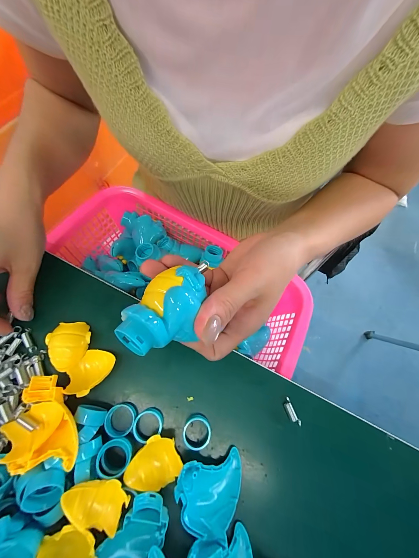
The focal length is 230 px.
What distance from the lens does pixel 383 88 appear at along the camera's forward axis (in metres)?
0.132

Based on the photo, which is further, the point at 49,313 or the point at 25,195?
the point at 49,313

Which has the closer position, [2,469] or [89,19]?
[89,19]

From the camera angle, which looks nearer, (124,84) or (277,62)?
(277,62)

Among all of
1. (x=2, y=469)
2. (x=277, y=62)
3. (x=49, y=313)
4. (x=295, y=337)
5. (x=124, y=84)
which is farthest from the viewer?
(x=295, y=337)

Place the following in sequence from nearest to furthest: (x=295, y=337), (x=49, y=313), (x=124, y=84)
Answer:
(x=124, y=84) → (x=49, y=313) → (x=295, y=337)

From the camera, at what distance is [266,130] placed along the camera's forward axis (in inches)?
6.04

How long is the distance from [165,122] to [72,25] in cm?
7.3

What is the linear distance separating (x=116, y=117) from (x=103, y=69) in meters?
0.027

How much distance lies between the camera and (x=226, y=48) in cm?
13.0

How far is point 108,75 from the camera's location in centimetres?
15.5

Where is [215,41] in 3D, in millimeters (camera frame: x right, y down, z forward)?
(3, -135, 129)

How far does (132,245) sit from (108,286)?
107 millimetres

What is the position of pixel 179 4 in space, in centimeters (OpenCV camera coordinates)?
(-1.6, -14.9, 12.3)

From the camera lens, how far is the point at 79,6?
134 mm

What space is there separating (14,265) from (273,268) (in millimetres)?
225

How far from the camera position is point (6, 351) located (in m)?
0.212

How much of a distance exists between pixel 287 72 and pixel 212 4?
51mm

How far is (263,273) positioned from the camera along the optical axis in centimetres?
15.9

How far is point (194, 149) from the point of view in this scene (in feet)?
0.583

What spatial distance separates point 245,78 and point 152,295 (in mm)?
145

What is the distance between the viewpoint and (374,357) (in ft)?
3.459

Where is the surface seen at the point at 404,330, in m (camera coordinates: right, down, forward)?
(0.925, 0.243, 1.078)
